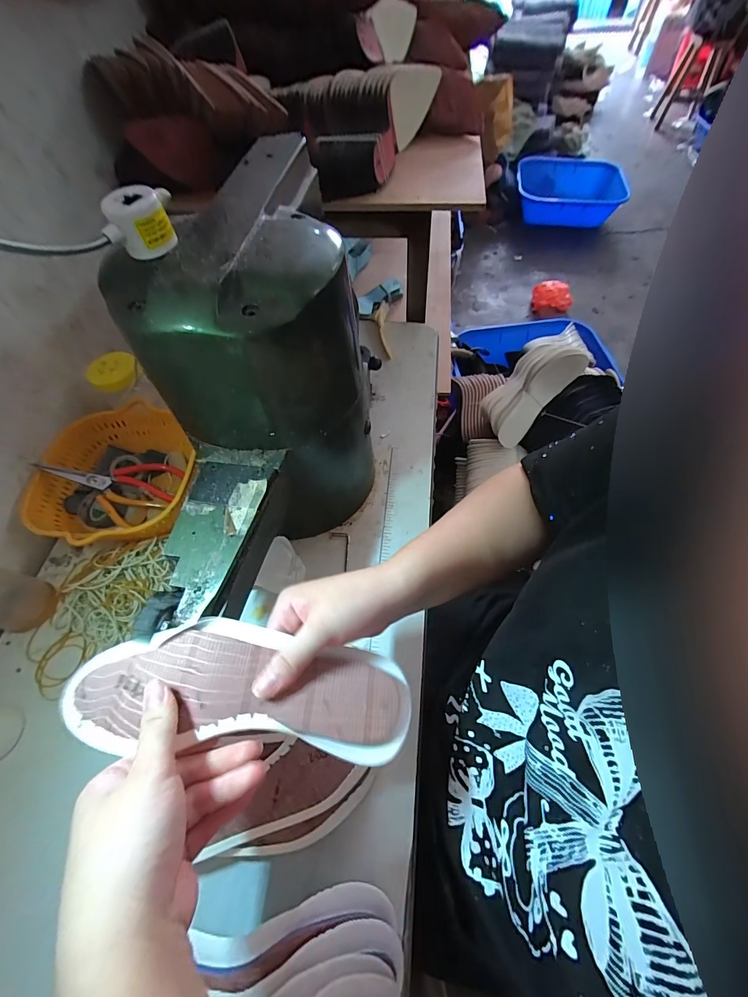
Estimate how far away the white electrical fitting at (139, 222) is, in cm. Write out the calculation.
Endpoints: (102, 231), (175, 231)
Real size ≈ 5.4 cm
Size in pixels = 175 − 102 = 73 px
Focal length ≈ 380 px
Distance from the camera = focal length × real size ÷ size in pixels = 380 × 5.4 ÷ 73 = 28.1 cm
